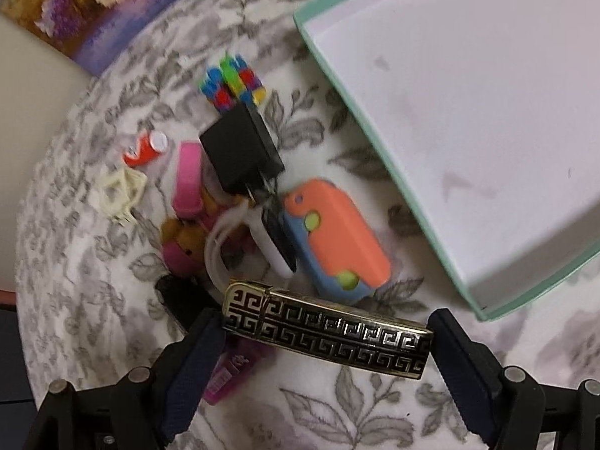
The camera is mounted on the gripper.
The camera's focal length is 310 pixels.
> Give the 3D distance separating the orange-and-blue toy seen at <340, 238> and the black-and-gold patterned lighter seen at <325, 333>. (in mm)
Around 59 mm, point to point.
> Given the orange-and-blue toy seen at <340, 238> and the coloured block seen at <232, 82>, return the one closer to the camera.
I'd say the orange-and-blue toy.
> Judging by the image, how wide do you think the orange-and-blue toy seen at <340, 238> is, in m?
The orange-and-blue toy seen at <340, 238>: about 0.042 m.
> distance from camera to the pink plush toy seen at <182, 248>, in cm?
Close to 18.1 cm.
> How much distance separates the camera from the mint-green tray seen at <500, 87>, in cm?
It's roughly 15.0 cm from the lens.
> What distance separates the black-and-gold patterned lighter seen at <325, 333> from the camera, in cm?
10.8 cm or so.
